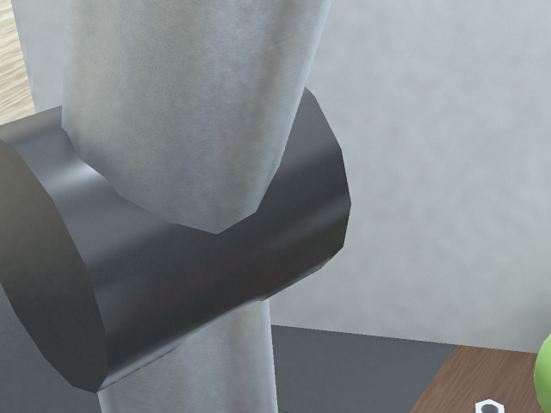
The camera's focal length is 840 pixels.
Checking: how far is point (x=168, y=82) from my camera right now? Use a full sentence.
Looking through the camera, point (x=168, y=82) is about 237 mm away.
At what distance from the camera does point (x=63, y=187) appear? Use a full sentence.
In this image, the depth of point (x=63, y=187) is roughly 269 mm.
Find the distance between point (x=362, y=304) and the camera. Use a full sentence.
In this image, the depth of point (x=362, y=304) is roughly 554 mm.
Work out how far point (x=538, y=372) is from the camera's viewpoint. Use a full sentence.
Point (x=538, y=372) is at a depth of 461 mm.
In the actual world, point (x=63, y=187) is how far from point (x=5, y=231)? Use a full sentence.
Point (x=5, y=231) lies at a distance from point (x=63, y=187) of about 61 mm.
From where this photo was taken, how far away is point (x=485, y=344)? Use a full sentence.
In camera coordinates, point (x=485, y=344) has a depth of 545 mm.
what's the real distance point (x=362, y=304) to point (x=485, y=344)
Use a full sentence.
From point (x=362, y=304) to point (x=485, y=344) it is 85 mm.
